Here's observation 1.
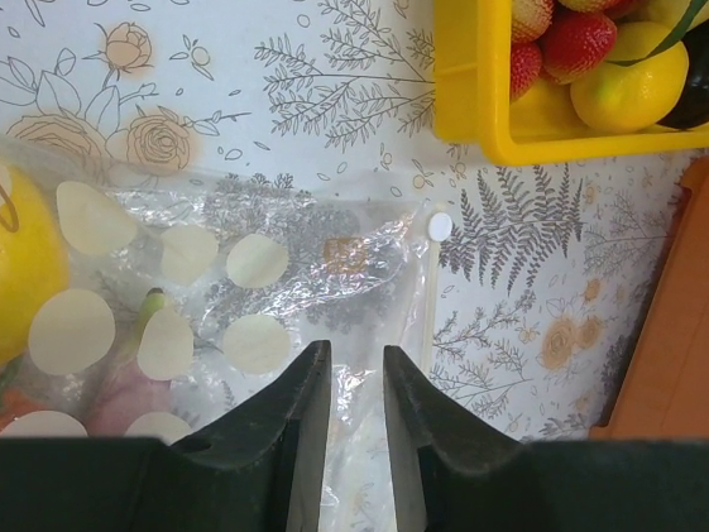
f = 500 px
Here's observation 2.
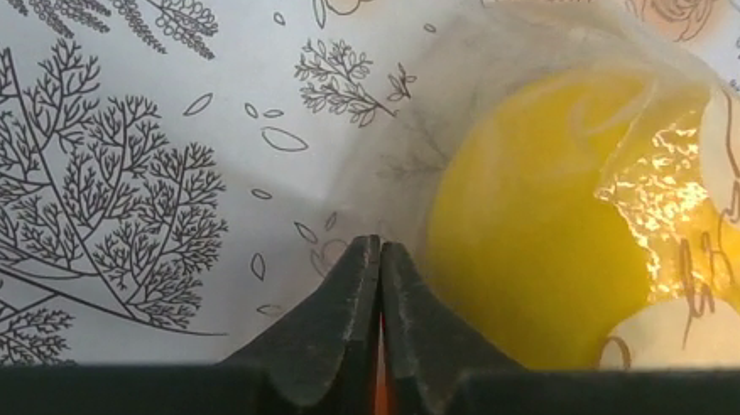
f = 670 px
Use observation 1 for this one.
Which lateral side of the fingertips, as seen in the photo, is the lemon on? left
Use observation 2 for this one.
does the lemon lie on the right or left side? right
